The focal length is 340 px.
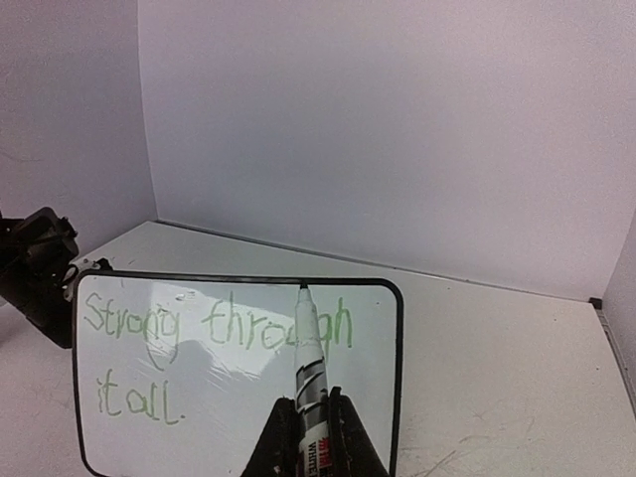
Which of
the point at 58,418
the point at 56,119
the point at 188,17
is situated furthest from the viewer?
the point at 188,17

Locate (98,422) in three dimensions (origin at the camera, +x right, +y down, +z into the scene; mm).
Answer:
(-201, 174, 250)

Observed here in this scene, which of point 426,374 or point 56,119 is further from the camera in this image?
point 56,119

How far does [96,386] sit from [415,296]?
1.632ft

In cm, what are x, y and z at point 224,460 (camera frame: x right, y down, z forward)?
(-7.5, 19.2, 24.9)

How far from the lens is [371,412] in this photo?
0.830 feet

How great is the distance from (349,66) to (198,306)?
1.691 ft

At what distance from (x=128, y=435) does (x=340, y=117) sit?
0.606 m

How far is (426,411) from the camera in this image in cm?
35.5

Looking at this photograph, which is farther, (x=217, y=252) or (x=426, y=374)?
(x=217, y=252)

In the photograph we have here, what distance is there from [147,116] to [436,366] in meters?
0.900

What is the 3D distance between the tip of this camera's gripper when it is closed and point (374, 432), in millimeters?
197

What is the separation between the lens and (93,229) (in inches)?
29.60

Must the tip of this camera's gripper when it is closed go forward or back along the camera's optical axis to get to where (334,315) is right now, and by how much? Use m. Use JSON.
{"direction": "forward", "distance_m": 0.171}

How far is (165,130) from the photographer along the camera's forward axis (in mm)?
819

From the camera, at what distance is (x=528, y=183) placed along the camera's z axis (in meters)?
0.527

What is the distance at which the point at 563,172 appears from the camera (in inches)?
19.24

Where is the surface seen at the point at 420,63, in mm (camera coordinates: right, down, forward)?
(193, -309, 526)

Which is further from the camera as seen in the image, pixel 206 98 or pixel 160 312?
pixel 206 98

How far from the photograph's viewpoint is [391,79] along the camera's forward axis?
1.836 ft

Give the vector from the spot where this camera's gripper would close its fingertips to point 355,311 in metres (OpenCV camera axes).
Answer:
(0.033, 0.006, 0.172)

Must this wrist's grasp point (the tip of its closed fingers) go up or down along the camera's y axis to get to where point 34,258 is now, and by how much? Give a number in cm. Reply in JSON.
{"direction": "up", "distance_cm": 3.0}

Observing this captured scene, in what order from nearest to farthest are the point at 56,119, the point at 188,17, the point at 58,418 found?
1. the point at 58,418
2. the point at 56,119
3. the point at 188,17

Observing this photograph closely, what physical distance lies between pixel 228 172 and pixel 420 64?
1.613 ft

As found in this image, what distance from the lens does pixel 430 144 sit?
0.580m

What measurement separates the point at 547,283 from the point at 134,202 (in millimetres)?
1031

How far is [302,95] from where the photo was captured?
640mm
